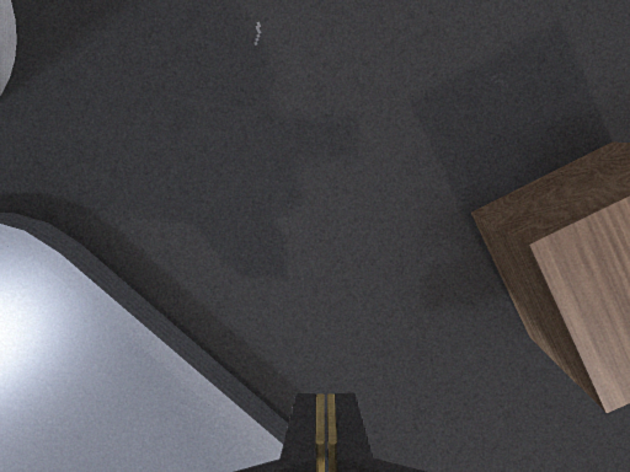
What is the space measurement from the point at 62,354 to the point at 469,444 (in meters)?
0.133

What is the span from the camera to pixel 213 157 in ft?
0.493

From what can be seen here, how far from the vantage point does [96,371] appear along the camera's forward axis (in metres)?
0.161

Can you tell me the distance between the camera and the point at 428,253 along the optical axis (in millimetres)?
155

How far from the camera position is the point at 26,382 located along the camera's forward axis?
0.162m

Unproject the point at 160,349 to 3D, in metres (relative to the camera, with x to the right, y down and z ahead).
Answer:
(-0.045, 0.033, 0.149)

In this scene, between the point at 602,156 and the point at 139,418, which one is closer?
the point at 602,156

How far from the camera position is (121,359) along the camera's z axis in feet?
0.525

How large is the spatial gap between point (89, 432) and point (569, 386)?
0.505 ft

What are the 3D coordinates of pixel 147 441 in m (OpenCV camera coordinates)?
(-0.054, 0.066, 0.166)

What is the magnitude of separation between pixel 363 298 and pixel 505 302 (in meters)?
0.043

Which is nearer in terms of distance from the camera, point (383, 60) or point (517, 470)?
point (383, 60)

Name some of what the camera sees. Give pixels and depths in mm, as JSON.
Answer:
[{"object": "cube", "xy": [571, 267], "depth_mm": 110}]

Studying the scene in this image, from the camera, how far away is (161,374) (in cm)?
16.1

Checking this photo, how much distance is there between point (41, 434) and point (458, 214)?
0.149 metres

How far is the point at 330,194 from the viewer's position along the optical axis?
152 mm

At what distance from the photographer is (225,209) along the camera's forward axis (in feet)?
0.503
